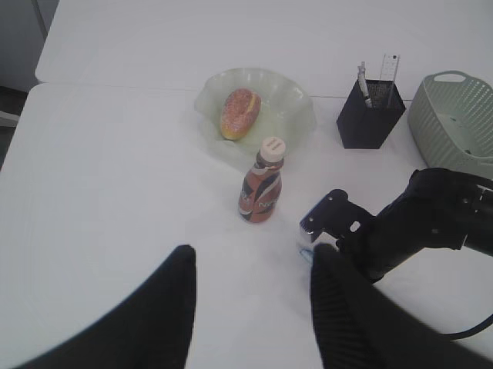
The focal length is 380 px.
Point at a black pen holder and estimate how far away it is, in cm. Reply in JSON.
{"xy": [363, 126], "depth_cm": 66.5}
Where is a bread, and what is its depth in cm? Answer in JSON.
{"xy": [242, 105], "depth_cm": 66.2}
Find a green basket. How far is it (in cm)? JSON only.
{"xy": [451, 111], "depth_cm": 80.2}
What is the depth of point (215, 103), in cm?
69.3
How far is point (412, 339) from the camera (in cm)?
7.0
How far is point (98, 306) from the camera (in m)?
0.499
